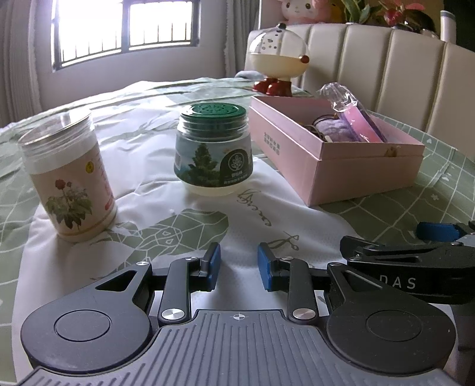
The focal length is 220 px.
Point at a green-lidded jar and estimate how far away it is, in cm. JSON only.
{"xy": [214, 148], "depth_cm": 19.1}
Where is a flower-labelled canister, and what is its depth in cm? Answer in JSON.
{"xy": [70, 178], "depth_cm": 13.2}
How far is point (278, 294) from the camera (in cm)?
13.0
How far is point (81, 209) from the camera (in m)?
0.15
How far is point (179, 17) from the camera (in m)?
1.49
